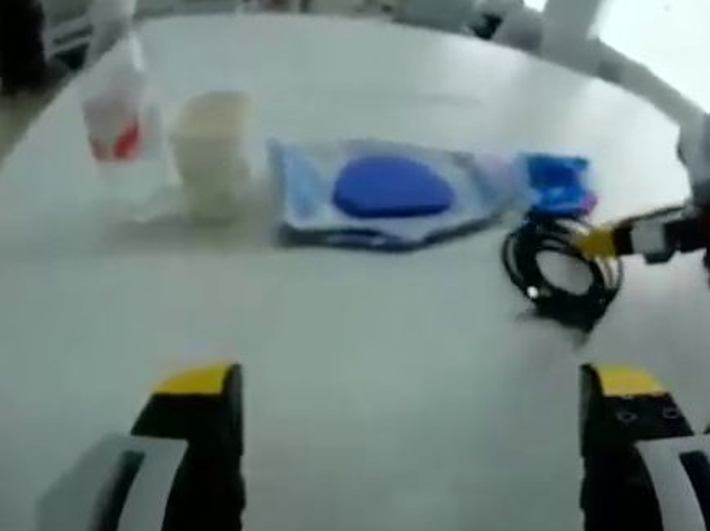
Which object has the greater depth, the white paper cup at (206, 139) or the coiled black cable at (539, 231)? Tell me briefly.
The coiled black cable lies farther out.

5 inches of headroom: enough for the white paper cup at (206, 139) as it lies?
yes

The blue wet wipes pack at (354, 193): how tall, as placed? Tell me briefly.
I'd say 1.0 inches.

